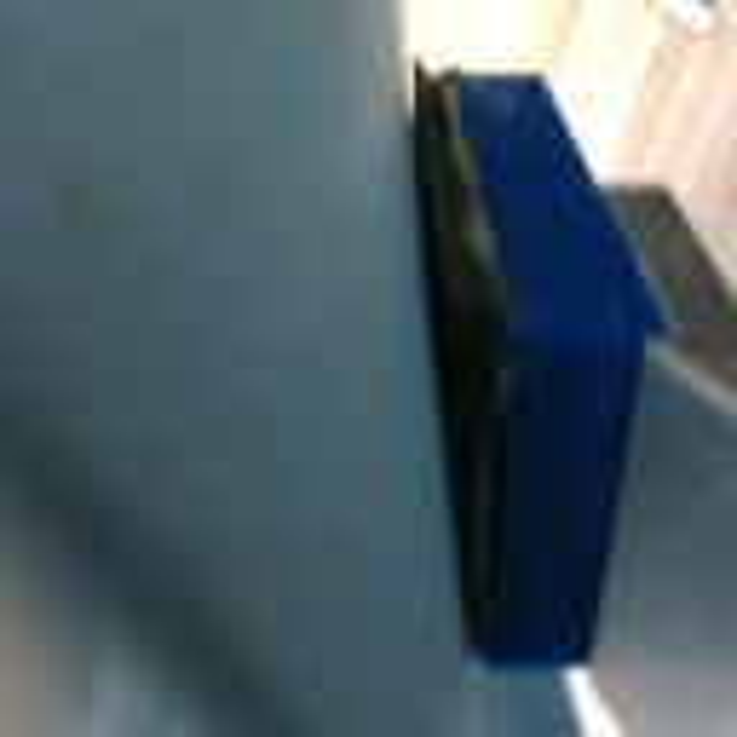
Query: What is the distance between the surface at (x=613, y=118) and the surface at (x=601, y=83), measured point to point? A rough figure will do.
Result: About 26 mm.
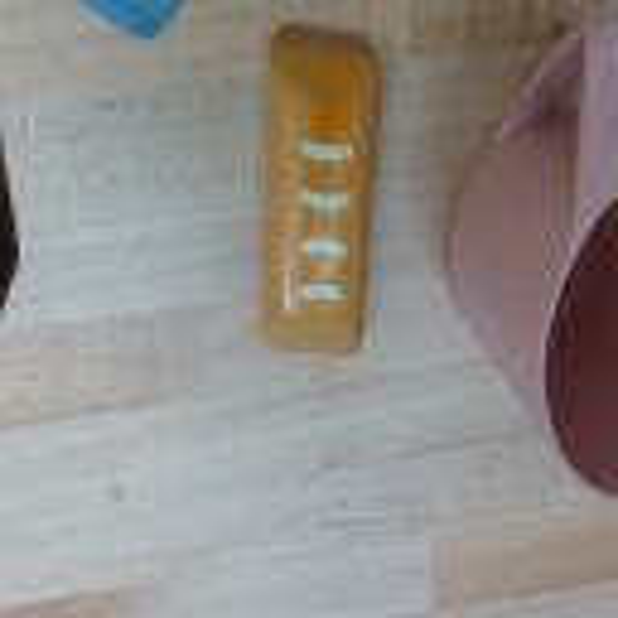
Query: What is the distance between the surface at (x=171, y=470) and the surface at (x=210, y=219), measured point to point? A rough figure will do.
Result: About 99 mm.
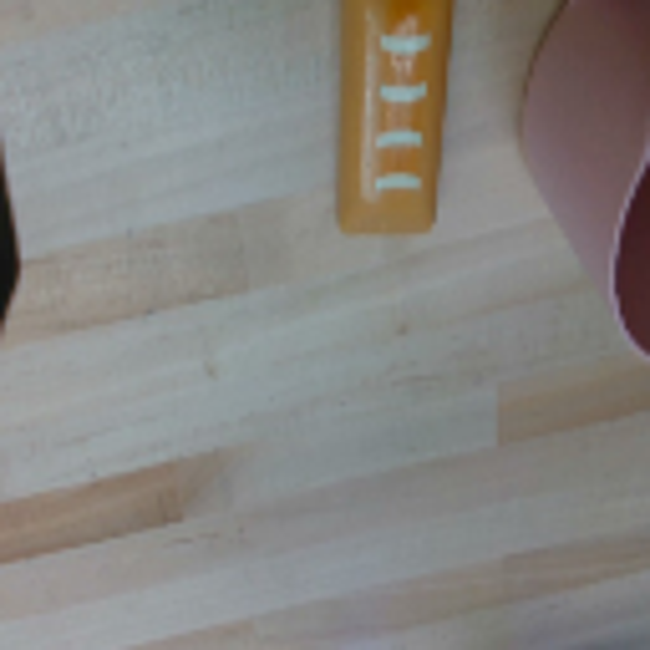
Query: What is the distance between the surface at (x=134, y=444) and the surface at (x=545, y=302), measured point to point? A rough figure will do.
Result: About 243 mm.
